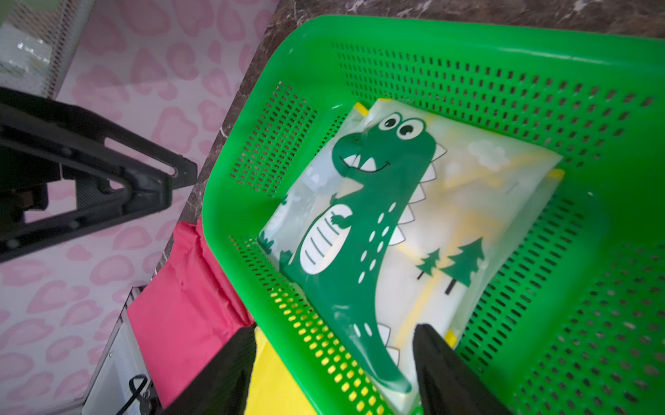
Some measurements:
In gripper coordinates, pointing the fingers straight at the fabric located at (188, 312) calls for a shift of 218 millimeters left and 203 millimeters down.
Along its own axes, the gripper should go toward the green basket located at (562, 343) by 171 millimeters right and 72 millimeters down.
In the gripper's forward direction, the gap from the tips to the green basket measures 51 millimeters.
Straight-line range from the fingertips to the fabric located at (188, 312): 351 millimeters.
